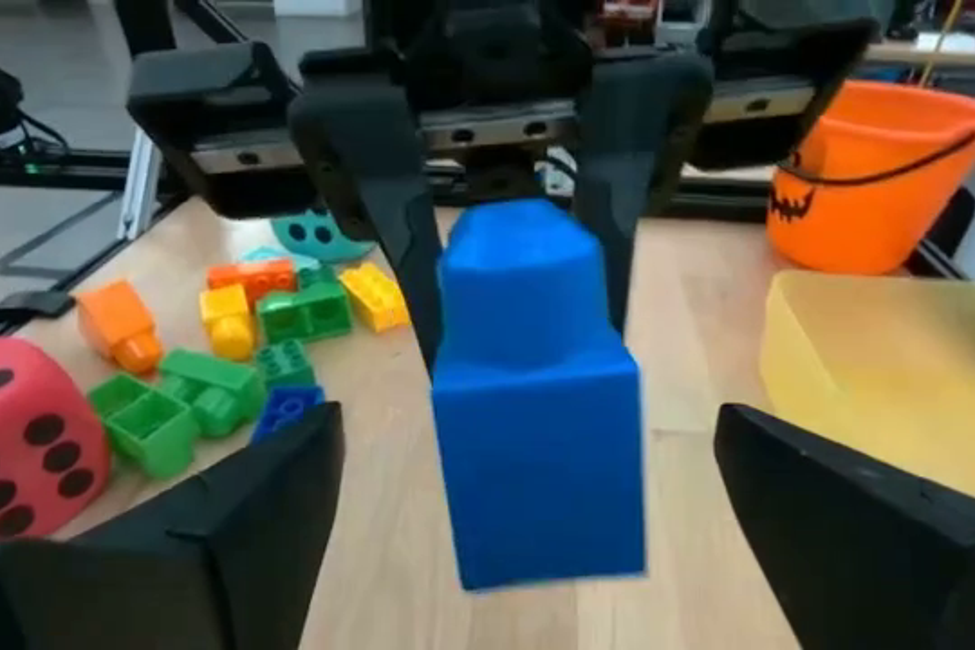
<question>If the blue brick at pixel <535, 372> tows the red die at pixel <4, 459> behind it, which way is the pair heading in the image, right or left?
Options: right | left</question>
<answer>right</answer>
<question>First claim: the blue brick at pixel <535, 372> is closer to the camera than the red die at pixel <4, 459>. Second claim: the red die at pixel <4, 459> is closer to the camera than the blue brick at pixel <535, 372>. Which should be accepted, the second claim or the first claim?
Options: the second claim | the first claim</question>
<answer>the first claim</answer>
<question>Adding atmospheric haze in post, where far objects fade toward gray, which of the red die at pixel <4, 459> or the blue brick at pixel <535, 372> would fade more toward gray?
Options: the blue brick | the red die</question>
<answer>the red die</answer>
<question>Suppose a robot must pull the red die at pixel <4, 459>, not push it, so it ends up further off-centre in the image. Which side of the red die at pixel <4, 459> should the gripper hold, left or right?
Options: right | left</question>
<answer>left</answer>
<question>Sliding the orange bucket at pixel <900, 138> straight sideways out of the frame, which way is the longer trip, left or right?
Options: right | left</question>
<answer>left</answer>
